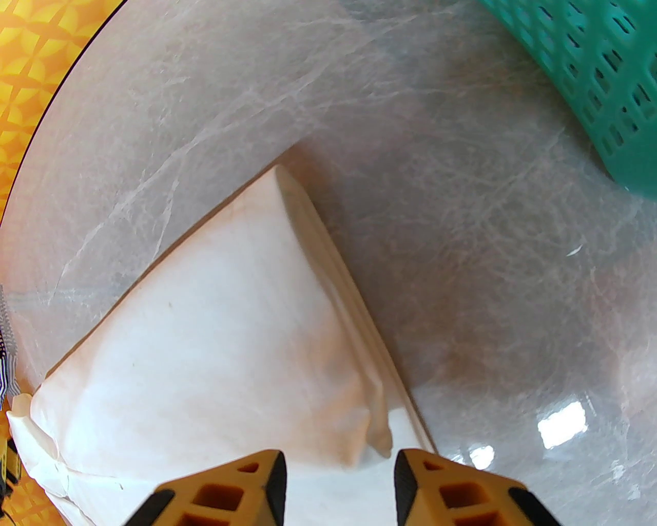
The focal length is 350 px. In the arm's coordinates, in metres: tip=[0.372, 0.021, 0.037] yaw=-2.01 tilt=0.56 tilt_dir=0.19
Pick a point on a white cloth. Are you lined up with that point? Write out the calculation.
White cloth: pixel (247, 344)
Spot straight below the gripper: (363, 415)
Error right in the picture ~ -0.049 m
Error up in the picture ~ 0.022 m
Picture right, in the arm's axes = (cos(yaw), sin(yaw)) = (cos(-2.01), sin(-2.01)) = (-0.425, -0.905)
Picture up, in the arm's axes = (-sin(yaw), cos(yaw)) = (0.905, -0.425)
Move = error right * picture right + error up * picture up = -0.049 * (-0.425, -0.905) + 0.022 * (0.905, -0.425) = (0.041, 0.035) m
Goal = tip + move = (0.372, 0.021) + (0.041, 0.035) = (0.413, 0.056) m
Distance to move = sqrt(0.041**2 + 0.035**2) = 0.054 m
Lined up (within 0.02 m)? 0.054 >= 0.02, so no
